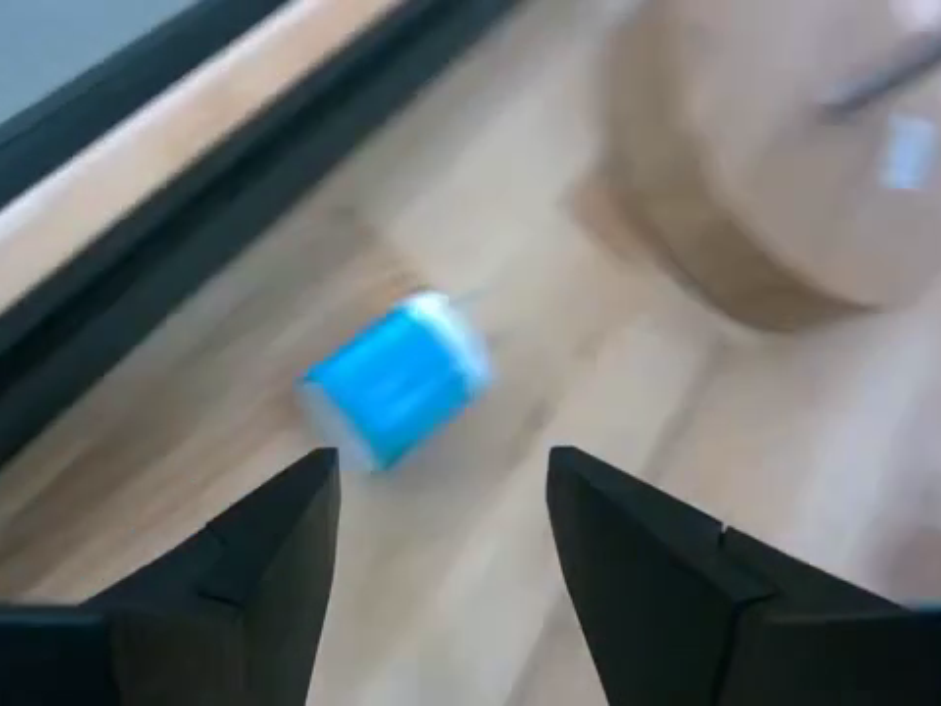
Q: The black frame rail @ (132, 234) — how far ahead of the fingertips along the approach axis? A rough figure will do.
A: Looking down the gripper's axis, the fingertips are behind the black frame rail @ (132, 234) by 4cm.
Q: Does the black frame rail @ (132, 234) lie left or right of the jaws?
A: The lateral correction needed for the black frame rail @ (132, 234) is to the left.
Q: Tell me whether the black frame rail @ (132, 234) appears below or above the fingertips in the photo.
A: In the photo, the black frame rail @ (132, 234) is above the fingertips.
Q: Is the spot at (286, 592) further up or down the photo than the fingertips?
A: The spot at (286, 592) is further down in the photo.
